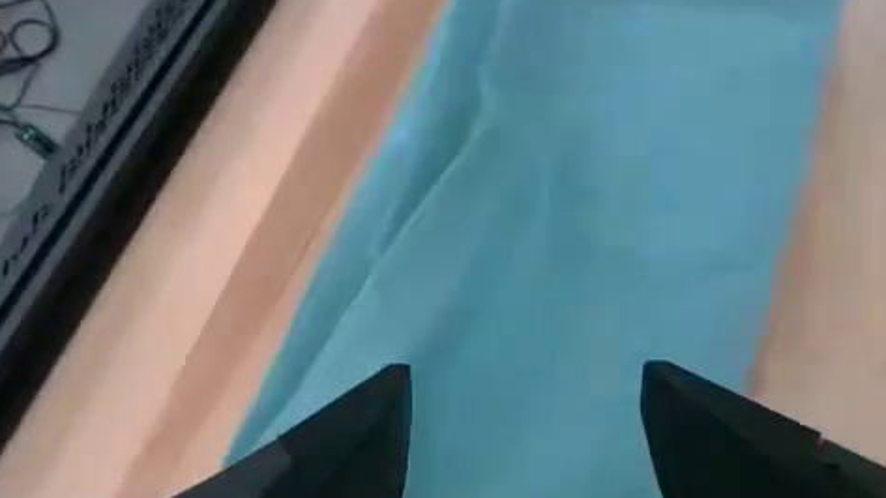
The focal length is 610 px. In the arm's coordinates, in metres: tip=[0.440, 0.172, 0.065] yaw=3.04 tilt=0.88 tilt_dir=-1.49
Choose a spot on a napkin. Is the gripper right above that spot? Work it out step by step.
Napkin: pixel (622, 227)
Going straight down, the gripper lands at: (562, 470)
Offset right in the picture ≈ 0.024 m
Offset up in the picture ≈ 0.072 m
Picture right, in the arm's axes = (cos(yaw), sin(yaw)) = (cos(3.04), sin(3.04)) = (-0.995, 0.101)
Picture up, in the arm's axes = (-sin(yaw), cos(yaw)) = (-0.101, -0.995)
Move = offset right × picture right + offset up × picture up = 0.024 × (-0.995, 0.101) + 0.072 × (-0.101, -0.995) = (-0.031, -0.069) m
New position = tip + move = (0.440, 0.172) + (-0.031, -0.069) = (0.409, 0.103) m
Distance to move = √((-0.031)² + (-0.069)²) = 0.076 m
Lined up (within 0.02 m)? 0.076 ≥ 0.02, so no
